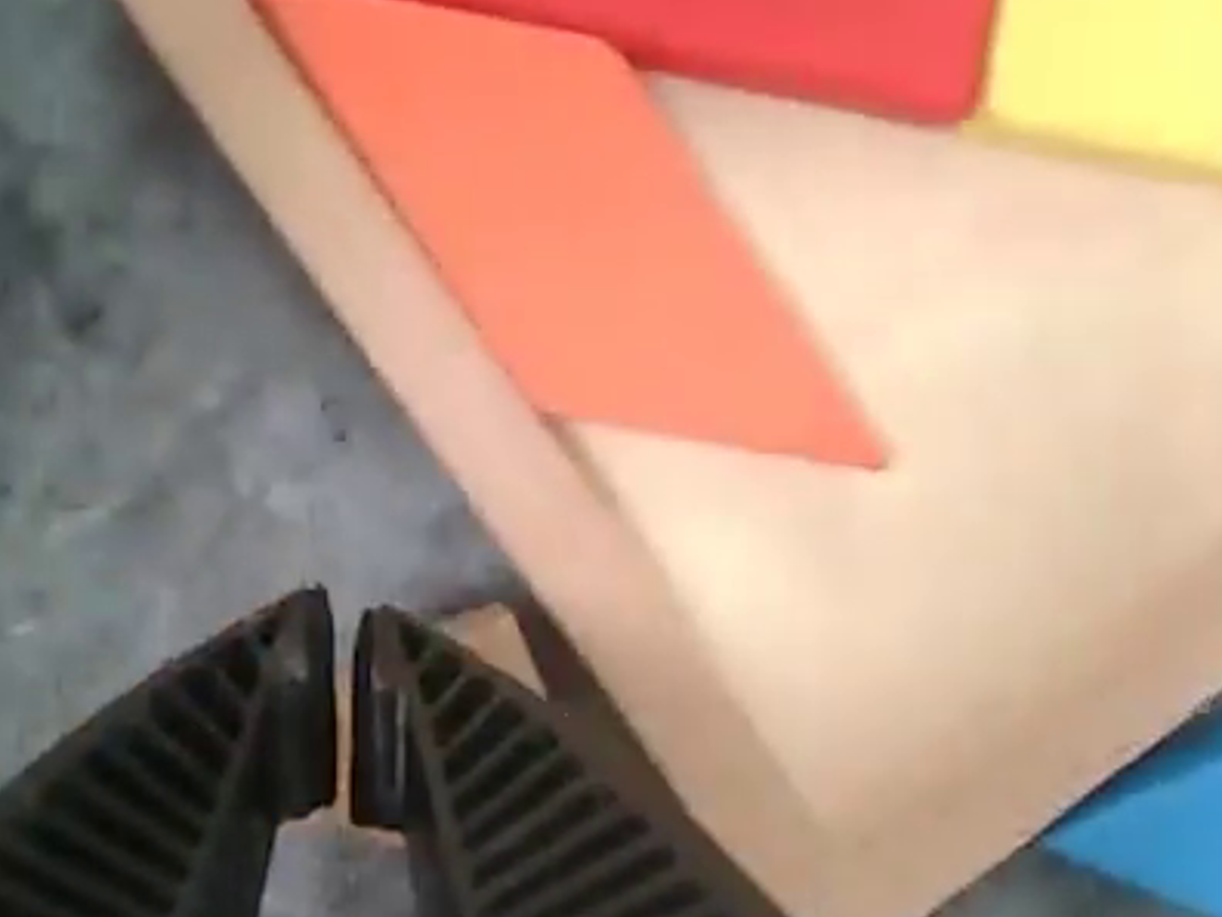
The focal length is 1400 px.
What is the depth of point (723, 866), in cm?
9.3
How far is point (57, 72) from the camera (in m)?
0.13
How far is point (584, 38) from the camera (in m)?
0.13
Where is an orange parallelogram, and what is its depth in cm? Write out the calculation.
Pixel: (575, 217)
Endpoints: (456, 296), (684, 142)
Span in pixels = sqrt((684 - 456)^2 + (296 - 142)^2) = 275 px
True span: about 2.6 cm
Distance from the camera = focal length * true span / span in pixels = 1400 * 2.6 / 275 = 13.2 cm
